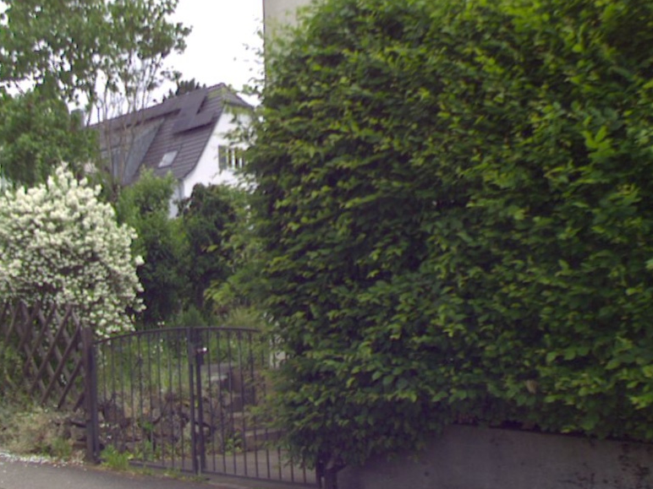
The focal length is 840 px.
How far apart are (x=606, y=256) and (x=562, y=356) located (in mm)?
586

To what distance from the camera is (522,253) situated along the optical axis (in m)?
4.97

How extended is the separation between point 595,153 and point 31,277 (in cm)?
546

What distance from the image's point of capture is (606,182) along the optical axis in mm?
4730

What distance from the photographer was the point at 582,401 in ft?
15.6

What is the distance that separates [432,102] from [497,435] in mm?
1969

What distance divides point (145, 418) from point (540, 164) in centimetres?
493

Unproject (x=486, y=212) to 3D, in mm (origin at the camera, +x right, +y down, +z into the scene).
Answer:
(902, -175, 5170)

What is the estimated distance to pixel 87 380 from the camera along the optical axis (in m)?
8.35

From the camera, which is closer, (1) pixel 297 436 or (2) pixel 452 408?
(2) pixel 452 408

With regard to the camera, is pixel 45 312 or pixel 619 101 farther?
pixel 45 312

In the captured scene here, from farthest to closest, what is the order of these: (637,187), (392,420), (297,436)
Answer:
(297,436)
(392,420)
(637,187)

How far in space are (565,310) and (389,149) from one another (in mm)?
1368

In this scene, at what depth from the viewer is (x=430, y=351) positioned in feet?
17.1

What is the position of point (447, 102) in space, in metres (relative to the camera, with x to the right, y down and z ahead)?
(0.68, -0.81, 5.23)

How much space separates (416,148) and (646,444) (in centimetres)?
202

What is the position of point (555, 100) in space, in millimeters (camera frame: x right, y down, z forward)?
(1204, -752, 4910)

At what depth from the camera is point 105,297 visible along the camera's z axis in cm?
817

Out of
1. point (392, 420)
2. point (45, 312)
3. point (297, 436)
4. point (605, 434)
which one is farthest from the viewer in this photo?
point (297, 436)

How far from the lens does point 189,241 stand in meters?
14.5

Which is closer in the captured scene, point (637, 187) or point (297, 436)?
point (637, 187)

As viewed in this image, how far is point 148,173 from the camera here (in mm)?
12177

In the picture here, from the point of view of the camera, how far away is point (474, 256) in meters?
5.16
